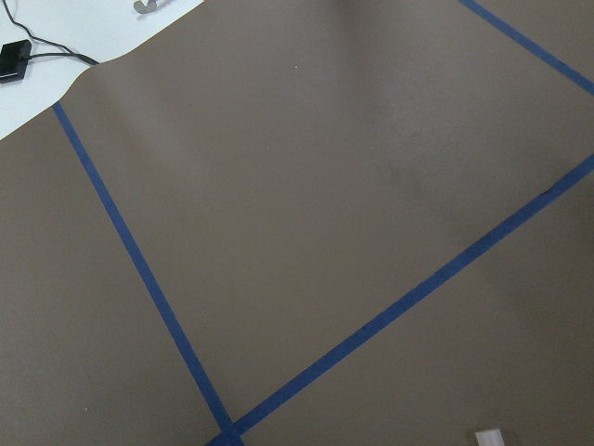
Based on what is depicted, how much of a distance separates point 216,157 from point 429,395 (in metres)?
0.272

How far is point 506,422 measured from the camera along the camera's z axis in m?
0.287

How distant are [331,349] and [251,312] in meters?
0.071

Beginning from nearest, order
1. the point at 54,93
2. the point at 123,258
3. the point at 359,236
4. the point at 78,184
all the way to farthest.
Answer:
the point at 359,236 < the point at 123,258 < the point at 78,184 < the point at 54,93

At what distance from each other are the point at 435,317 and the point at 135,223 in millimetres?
276

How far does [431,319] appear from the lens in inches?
12.62

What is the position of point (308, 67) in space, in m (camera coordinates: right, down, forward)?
(0.011, -0.156, 0.428)

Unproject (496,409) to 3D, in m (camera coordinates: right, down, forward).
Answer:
(0.135, 0.125, 0.291)

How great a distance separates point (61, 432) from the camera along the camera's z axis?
1.129 feet

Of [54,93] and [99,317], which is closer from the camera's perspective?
[99,317]

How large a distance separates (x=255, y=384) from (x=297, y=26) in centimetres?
35.2

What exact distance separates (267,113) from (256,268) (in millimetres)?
155

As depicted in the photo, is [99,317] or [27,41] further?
[27,41]

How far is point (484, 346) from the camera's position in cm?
30.7

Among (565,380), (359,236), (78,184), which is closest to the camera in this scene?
(565,380)

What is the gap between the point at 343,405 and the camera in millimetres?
311

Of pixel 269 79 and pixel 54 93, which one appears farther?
pixel 54 93

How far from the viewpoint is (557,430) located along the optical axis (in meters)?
0.280

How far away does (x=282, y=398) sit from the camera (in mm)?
320

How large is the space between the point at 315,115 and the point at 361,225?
120 mm

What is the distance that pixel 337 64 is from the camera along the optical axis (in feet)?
1.385

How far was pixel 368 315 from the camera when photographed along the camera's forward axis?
33.0cm

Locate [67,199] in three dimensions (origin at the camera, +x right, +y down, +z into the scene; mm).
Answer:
(-228, -25, 427)
